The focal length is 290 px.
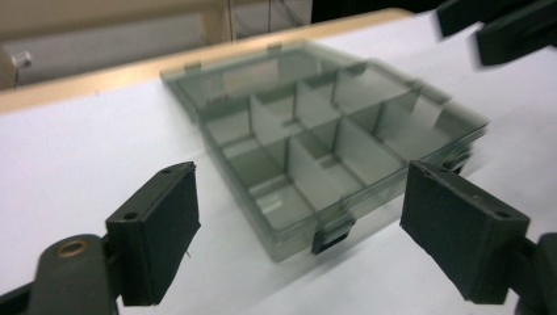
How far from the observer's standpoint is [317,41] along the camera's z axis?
1.423 feet

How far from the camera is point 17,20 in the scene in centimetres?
117.6

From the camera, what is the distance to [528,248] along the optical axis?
6.4cm

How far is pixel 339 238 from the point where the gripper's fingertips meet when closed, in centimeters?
9.0

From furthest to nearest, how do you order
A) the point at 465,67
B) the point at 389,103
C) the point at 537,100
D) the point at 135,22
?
the point at 135,22 → the point at 465,67 → the point at 537,100 → the point at 389,103

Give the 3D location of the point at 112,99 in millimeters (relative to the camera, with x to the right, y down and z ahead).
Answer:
(-181, -64, 310)

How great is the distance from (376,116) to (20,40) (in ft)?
5.315

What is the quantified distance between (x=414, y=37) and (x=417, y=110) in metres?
0.246

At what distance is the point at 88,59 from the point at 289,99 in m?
2.028

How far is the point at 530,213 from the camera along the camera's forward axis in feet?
0.696

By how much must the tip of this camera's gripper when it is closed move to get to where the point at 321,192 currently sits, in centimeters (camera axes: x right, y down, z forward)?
(1.9, 1.7, 7.8)

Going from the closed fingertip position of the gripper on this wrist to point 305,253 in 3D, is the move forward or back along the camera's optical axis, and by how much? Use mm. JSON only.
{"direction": "forward", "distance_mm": 73}

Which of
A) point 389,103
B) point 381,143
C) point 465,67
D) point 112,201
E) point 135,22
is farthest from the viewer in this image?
point 135,22

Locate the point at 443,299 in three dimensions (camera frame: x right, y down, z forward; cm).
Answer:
(9.8, 8.4, 16.6)

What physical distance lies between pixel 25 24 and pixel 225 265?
158.0cm

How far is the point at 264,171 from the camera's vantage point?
21.7 cm

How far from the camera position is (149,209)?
67 mm

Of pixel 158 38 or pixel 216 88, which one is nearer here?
pixel 216 88

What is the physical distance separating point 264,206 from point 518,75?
1.270 ft

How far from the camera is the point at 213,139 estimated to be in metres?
0.203

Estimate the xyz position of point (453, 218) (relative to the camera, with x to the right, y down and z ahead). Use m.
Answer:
(0.048, 0.017, 0.077)

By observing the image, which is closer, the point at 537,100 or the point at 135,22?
the point at 537,100

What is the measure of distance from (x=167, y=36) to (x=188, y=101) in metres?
2.090

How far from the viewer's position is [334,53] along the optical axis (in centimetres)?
40.7

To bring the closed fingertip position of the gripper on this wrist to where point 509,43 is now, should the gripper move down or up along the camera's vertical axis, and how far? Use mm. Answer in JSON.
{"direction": "up", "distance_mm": 66}

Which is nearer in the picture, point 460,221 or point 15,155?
point 460,221

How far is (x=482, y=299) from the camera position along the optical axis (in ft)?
0.229
